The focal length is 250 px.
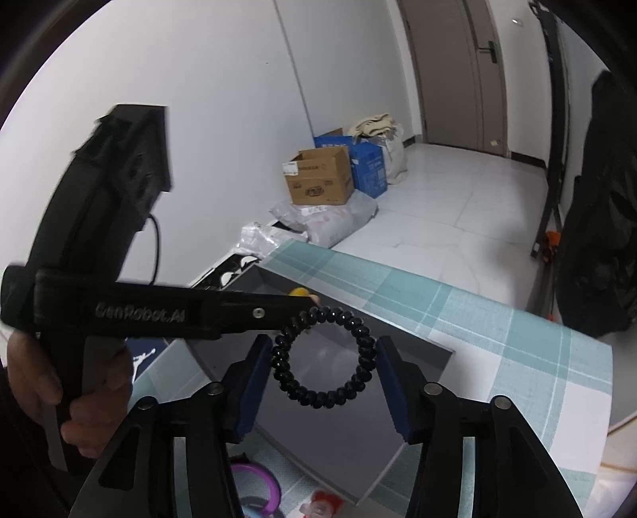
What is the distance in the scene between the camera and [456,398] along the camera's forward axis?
2.61 inches

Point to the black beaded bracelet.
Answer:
(324, 359)

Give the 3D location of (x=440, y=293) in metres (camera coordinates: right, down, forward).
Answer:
(0.115, 0.017, 0.224)

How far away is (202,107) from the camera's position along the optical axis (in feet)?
2.234

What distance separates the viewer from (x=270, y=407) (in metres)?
0.171

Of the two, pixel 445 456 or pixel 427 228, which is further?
pixel 427 228

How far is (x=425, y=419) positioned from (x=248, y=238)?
1024 millimetres

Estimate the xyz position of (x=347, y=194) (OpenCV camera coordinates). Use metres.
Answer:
(0.099, -0.360, 1.029)

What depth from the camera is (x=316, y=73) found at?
97.8 cm

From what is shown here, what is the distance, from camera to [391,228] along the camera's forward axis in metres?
1.053

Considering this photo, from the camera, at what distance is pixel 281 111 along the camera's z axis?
944 mm

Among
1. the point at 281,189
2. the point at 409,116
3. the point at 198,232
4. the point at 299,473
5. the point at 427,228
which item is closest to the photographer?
the point at 299,473

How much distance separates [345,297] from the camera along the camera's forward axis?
0.249 meters

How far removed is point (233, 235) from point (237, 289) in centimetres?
88.9

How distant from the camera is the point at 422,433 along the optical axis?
6.0 centimetres

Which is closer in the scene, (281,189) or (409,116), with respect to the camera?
(281,189)

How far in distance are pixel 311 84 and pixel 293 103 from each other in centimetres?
18.6

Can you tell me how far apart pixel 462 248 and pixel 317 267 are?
0.805 metres
